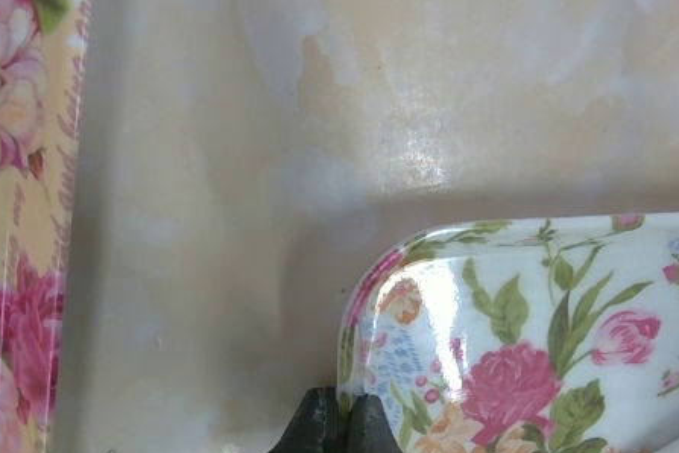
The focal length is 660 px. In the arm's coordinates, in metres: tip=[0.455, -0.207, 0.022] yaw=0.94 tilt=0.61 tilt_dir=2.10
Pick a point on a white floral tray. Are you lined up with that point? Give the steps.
White floral tray: pixel (555, 338)
Where the gripper would land if it went straight down: (339, 409)
Gap right in the picture ~ 0.056 m
Gap up in the picture ~ 0.012 m
Picture right, in the arm's axes = (cos(yaw), sin(yaw)) = (cos(0.94), sin(0.94)) = (0.590, 0.808)
Picture up, in the arm's axes = (-sin(yaw), cos(yaw)) = (-0.808, 0.590)
Move = gap right * picture right + gap up * picture up = 0.056 * (0.590, 0.808) + 0.012 * (-0.808, 0.590) = (0.023, 0.052) m
New position = tip + move = (0.455, -0.207) + (0.023, 0.052) = (0.478, -0.155) m
Distance to move = sqrt(0.023**2 + 0.052**2) = 0.057 m
Lined up (within 0.02 m)? 0.057 >= 0.02, so no
